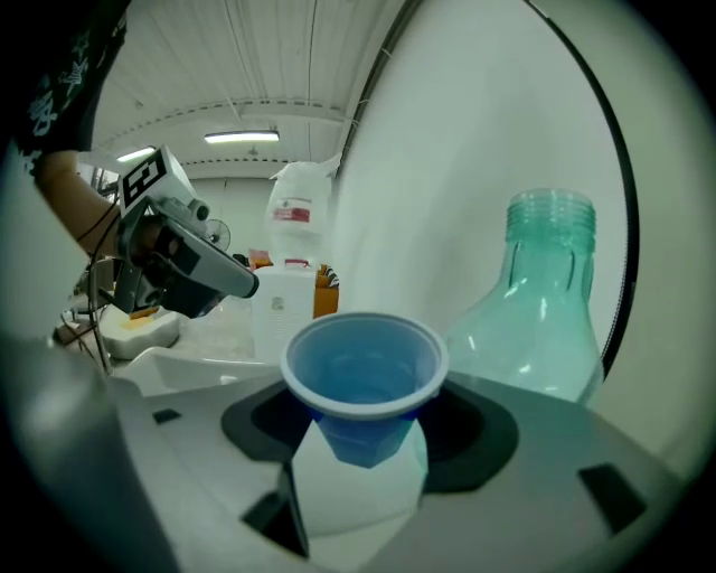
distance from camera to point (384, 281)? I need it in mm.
650 mm
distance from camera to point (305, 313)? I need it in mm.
718 mm
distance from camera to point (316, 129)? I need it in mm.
2122 mm
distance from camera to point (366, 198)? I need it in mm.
1027 mm
